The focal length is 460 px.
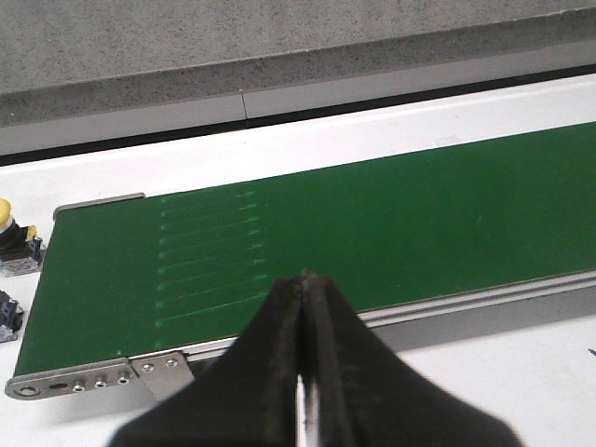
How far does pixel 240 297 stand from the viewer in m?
0.328

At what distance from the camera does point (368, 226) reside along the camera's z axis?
364mm

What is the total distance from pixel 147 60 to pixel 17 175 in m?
0.207

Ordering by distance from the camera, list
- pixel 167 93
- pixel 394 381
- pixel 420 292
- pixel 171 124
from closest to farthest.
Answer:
pixel 394 381 < pixel 420 292 < pixel 167 93 < pixel 171 124

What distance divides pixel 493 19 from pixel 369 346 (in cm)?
54.5

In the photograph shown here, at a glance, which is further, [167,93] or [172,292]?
[167,93]

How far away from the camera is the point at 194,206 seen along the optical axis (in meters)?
0.393

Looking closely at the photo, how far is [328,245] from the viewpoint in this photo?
0.354 m

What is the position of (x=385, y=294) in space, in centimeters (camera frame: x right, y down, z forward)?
(6.0, 6.4, 32.0)

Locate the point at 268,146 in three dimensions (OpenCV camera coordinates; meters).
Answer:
(-0.036, -0.068, 0.549)

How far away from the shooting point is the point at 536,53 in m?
0.569

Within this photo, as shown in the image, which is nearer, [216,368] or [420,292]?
[216,368]

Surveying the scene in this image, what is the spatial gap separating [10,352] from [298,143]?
0.351m

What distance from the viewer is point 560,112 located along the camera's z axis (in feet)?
1.814

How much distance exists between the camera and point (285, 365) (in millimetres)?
76

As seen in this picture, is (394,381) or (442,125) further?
(442,125)

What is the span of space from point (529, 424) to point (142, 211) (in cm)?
33.5

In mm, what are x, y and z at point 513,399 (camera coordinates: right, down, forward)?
(154, 141, 329)

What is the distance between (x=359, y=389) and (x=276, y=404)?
1.3cm

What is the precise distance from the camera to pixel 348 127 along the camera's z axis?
563 millimetres

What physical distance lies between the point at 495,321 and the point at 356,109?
318 mm

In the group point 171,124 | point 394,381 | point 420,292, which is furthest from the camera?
point 171,124

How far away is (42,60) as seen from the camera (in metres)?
0.527
